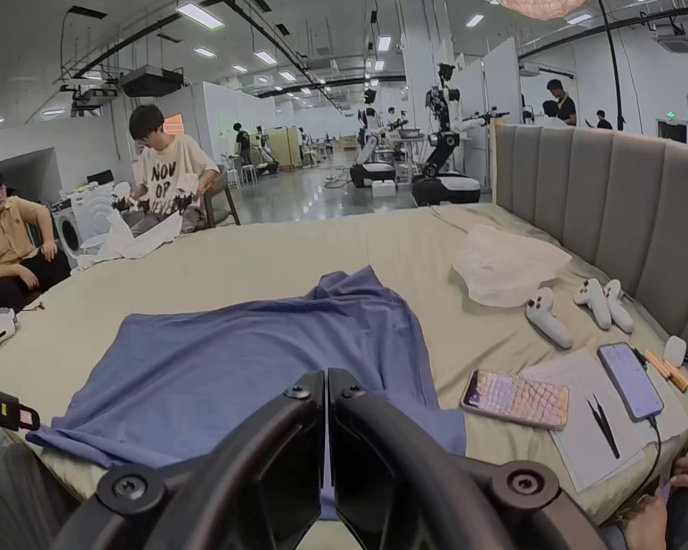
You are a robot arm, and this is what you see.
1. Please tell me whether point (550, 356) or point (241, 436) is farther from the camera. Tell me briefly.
Between point (241, 436) and point (550, 356), the one that lies farther from the camera is point (550, 356).
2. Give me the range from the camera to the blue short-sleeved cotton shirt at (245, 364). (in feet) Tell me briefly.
The blue short-sleeved cotton shirt at (245, 364) is at a depth of 1.4ft.
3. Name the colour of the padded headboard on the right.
Grey
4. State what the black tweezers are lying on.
The black tweezers are lying on white paper.
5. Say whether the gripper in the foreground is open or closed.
The gripper is closed.
